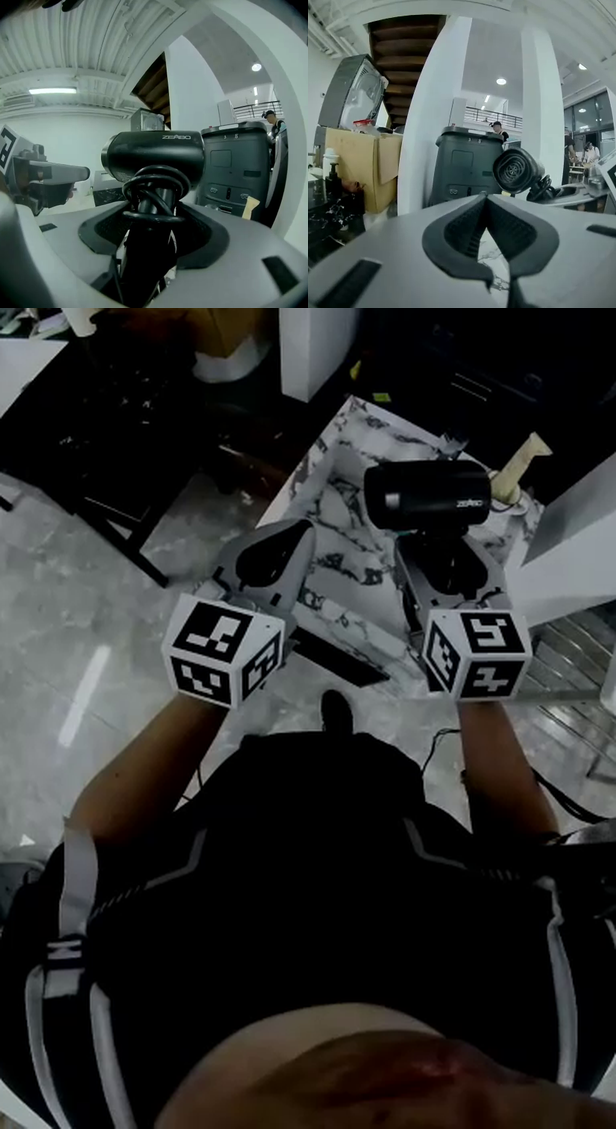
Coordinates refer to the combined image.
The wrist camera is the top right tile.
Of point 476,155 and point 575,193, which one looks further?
point 476,155

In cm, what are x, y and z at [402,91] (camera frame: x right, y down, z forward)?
(-116.6, -112.8, 186.8)

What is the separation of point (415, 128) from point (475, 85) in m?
6.157

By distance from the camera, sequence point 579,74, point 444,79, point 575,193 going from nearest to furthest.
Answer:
point 575,193
point 444,79
point 579,74

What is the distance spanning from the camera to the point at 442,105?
4.352 feet

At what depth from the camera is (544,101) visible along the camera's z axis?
1.729 ft

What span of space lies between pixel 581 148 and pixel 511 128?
4.211 meters

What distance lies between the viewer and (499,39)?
2.688 meters

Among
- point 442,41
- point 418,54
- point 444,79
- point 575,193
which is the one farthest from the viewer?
point 418,54

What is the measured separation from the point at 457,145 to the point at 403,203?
580 millimetres

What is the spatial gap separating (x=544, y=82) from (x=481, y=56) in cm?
482.4

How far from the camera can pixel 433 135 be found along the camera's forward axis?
3.894 feet

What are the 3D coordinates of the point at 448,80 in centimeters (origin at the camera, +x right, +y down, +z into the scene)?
(-21.5, -97.2, 134.5)

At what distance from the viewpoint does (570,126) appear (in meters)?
4.551

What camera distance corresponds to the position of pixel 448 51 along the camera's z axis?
0.909 meters

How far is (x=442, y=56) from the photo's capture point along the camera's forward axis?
806mm

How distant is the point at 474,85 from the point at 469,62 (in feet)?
4.940

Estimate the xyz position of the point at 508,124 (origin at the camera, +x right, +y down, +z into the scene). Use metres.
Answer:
(2.817, -1.835, 6.332)

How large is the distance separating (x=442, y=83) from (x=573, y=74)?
635.7 centimetres

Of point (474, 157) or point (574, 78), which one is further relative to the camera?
point (574, 78)

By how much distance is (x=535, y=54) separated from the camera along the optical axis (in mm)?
542

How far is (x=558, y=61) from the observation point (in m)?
2.648

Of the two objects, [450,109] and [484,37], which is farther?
[484,37]
